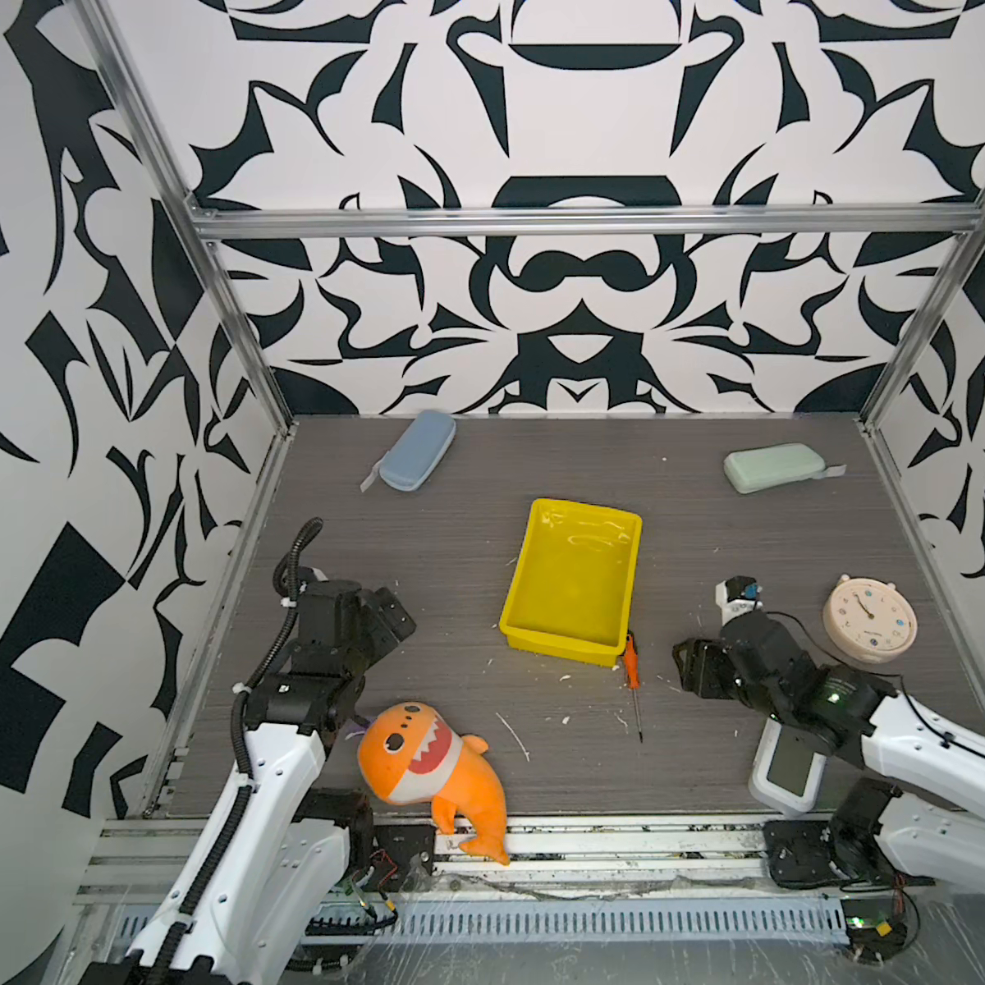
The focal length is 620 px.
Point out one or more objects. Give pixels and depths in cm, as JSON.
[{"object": "yellow plastic bin", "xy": [570, 597], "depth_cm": 97.9}, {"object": "pink alarm clock", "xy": [871, 620], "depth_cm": 93.0}, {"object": "blue zipper case", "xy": [410, 460], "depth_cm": 113.9}, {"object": "orange shark plush toy", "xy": [409, 756], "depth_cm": 74.6}]
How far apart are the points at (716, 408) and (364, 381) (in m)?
0.706
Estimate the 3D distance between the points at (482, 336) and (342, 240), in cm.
28.1
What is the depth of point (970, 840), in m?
0.575
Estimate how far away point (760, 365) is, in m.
1.192
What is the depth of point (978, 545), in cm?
97.0
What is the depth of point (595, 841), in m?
0.773
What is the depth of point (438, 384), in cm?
122.6
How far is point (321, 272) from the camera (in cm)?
103.7
